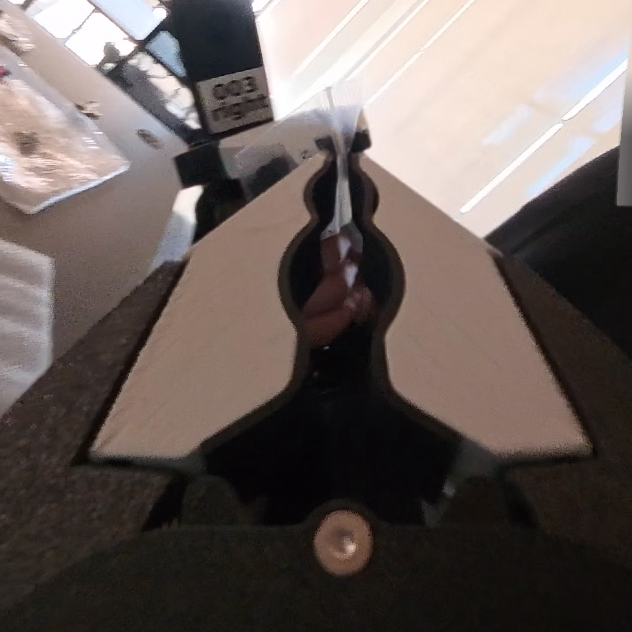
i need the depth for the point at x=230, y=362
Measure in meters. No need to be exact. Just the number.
0.08
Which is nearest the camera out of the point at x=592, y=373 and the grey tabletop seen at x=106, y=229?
point at x=592, y=373
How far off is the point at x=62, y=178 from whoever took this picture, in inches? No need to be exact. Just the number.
18
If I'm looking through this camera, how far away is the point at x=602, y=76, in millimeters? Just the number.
2215
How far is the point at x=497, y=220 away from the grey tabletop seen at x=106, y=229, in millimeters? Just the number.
2172
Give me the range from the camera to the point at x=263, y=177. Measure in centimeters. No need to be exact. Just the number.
18
